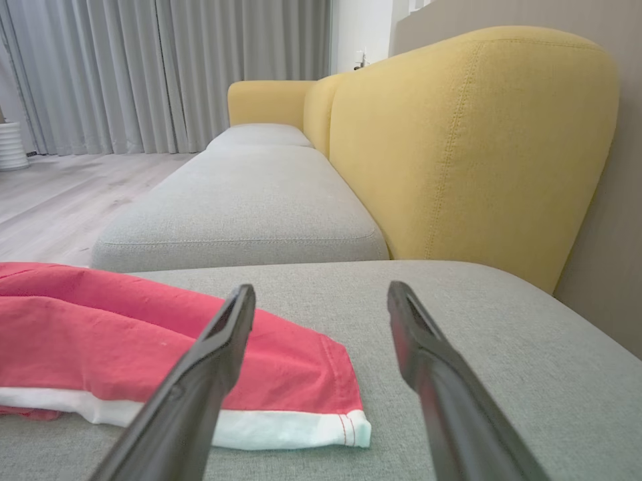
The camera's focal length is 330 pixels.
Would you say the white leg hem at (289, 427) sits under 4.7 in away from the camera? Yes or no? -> no
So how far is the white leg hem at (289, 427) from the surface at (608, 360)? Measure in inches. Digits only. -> 11.5
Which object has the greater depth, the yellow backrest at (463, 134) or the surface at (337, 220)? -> surface at (337, 220)
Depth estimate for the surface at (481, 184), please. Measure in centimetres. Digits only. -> 52.4
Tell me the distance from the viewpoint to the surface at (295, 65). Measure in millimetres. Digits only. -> 3294
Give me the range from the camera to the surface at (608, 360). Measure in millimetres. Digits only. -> 282
